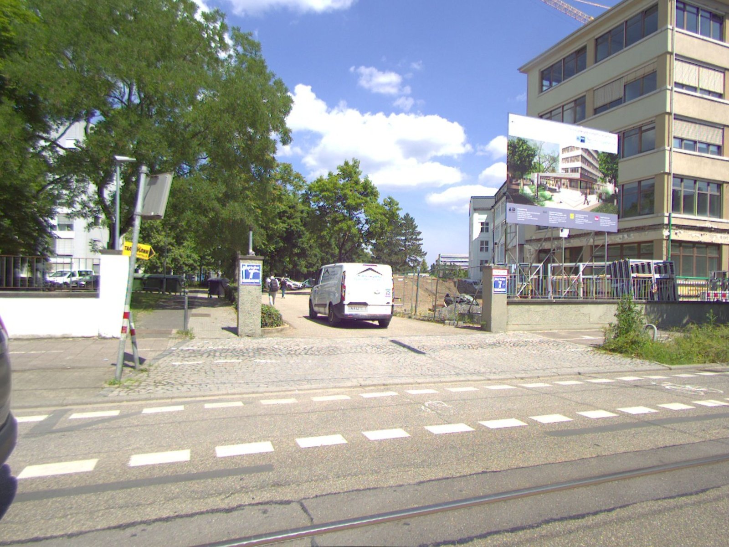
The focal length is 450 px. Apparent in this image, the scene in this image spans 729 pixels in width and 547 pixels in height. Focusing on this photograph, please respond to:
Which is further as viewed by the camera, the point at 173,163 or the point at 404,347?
the point at 173,163

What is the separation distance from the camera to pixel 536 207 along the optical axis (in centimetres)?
1528

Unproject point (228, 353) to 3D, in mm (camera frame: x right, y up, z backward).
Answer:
(-2605, -1469, -8572)

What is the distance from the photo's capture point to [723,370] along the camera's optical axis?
28.6 ft

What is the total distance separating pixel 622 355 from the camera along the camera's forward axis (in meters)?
10.4

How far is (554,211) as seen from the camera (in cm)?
1560

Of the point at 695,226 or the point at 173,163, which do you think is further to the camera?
the point at 695,226

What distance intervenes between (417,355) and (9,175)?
14.1m

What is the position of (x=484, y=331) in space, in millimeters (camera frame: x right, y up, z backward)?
(3520, -1632, -13203)

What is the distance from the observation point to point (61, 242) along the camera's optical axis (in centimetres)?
5716

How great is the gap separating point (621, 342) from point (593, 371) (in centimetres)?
327

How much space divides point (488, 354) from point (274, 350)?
179 inches

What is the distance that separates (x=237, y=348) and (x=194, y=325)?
324 centimetres

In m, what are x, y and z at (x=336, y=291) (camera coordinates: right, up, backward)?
(-0.84, -0.54, -13.64)

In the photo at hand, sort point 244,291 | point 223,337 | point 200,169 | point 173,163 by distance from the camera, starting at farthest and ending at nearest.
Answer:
point 200,169 > point 173,163 > point 244,291 > point 223,337

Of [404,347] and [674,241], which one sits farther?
[674,241]

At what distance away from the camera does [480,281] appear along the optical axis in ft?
46.3

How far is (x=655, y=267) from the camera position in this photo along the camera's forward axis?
19.2 m

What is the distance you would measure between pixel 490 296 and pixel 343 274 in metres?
4.59

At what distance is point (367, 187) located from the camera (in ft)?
135

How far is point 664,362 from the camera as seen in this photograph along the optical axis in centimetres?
968

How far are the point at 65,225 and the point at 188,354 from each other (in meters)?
60.3

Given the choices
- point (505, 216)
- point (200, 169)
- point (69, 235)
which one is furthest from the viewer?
point (69, 235)
